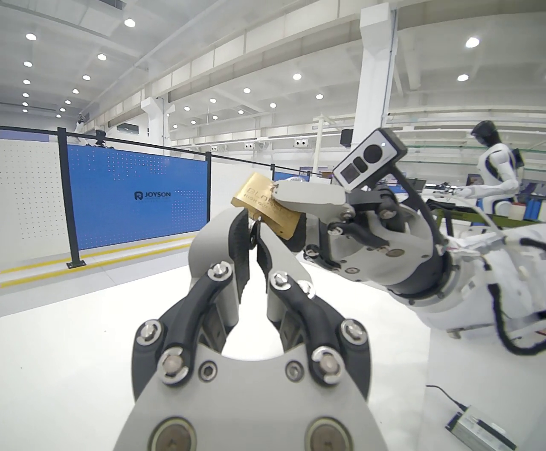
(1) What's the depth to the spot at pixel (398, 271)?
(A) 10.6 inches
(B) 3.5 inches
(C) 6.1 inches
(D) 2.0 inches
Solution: C
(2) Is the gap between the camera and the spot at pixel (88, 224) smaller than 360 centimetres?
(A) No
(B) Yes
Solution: B
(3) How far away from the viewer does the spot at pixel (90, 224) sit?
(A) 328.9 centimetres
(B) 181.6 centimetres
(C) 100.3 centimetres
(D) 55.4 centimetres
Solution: B
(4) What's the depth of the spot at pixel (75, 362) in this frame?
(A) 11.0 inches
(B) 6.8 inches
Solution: A
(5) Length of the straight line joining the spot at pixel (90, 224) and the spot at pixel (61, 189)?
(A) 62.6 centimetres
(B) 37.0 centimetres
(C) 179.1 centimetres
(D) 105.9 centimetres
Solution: B
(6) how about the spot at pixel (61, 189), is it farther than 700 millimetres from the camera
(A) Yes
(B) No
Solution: A
